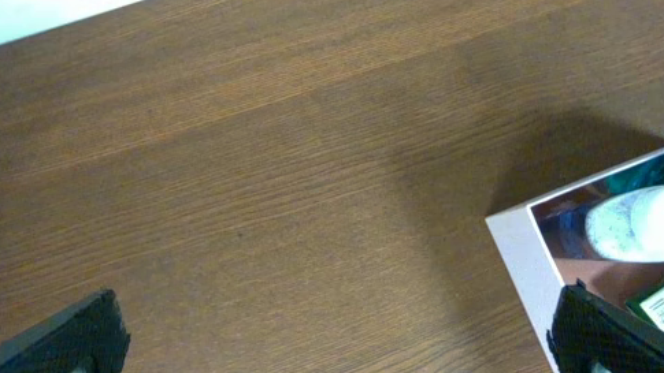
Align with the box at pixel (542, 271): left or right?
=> right
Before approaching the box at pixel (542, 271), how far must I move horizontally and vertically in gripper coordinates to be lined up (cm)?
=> right by 13.7 centimetres, then down by 13.2 centimetres
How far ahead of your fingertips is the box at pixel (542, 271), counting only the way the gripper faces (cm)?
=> ~16.7 centimetres
